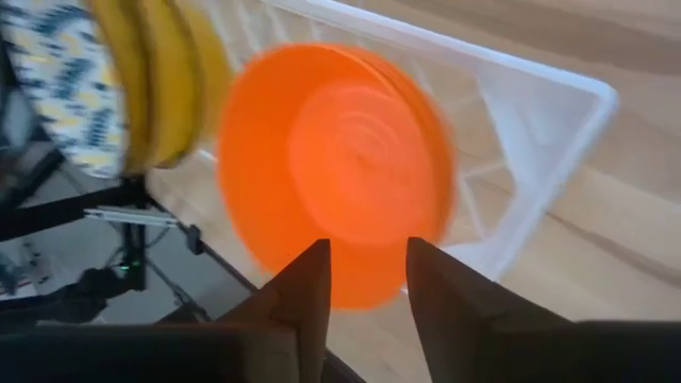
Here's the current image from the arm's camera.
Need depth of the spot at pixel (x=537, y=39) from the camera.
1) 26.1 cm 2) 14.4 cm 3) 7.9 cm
1
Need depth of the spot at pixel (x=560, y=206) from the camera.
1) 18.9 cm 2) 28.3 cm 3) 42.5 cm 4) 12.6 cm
2
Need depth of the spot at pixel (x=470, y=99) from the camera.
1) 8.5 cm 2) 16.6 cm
2
